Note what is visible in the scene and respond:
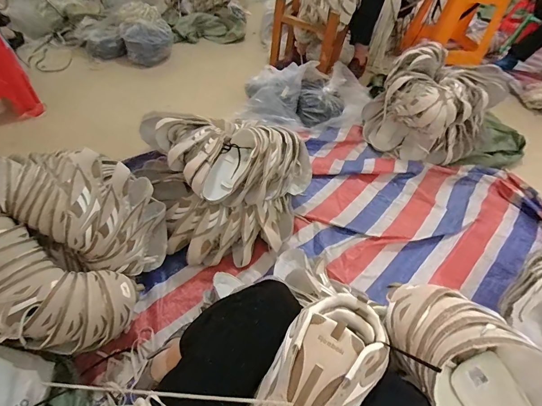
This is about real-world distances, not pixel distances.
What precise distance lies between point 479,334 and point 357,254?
596 millimetres

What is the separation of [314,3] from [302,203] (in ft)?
3.006

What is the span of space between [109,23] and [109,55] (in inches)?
5.94

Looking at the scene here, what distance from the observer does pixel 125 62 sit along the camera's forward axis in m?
1.566

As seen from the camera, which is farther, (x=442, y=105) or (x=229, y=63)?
(x=229, y=63)

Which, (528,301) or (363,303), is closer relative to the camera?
(363,303)

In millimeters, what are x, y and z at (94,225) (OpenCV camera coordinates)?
(-407, 51, 694)

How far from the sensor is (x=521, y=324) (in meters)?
0.781

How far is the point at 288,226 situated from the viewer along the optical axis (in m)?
0.979

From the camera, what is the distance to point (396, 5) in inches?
62.59

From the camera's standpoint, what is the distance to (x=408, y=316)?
0.488 m

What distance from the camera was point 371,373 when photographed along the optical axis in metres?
0.413

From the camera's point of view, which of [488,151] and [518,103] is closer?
[488,151]

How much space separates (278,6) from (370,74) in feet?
2.105

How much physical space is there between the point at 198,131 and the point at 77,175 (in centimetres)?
34.5

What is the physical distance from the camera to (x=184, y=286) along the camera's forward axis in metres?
0.866

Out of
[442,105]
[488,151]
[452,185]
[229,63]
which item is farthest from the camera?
[229,63]

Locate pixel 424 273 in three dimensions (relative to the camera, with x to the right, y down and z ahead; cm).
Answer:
(46.2, 21.5, 99.6)

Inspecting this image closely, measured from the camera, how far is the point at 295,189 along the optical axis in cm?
100.2

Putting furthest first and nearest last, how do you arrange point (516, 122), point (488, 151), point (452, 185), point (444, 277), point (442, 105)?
point (516, 122), point (488, 151), point (452, 185), point (442, 105), point (444, 277)

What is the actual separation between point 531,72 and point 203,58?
1.930 metres

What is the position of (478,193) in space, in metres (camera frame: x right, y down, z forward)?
(0.765, -0.036, 1.238)

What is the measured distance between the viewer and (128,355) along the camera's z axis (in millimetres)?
733
